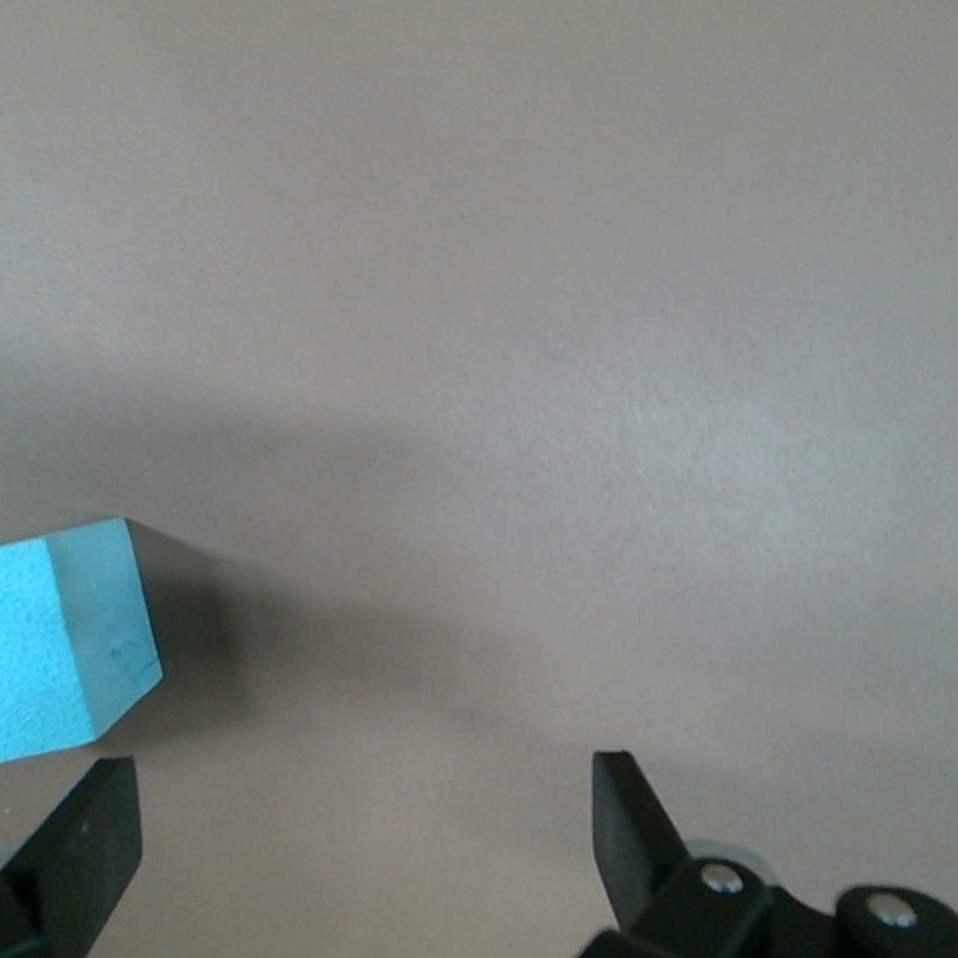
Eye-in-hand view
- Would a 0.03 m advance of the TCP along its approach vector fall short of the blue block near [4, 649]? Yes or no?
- yes
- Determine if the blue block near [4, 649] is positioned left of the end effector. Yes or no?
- yes
